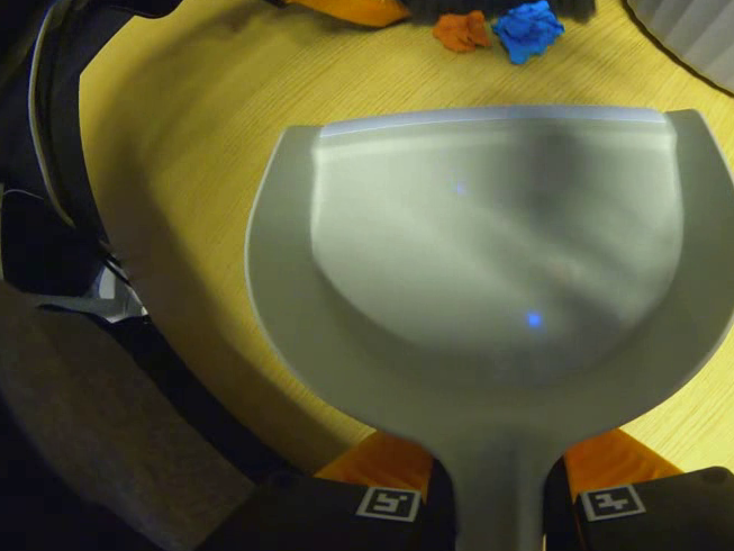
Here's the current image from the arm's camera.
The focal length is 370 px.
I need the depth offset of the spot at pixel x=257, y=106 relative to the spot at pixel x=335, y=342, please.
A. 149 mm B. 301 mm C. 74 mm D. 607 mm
C
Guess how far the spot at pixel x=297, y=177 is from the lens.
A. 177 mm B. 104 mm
A
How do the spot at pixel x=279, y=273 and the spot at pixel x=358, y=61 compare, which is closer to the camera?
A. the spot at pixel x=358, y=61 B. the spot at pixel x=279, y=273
B
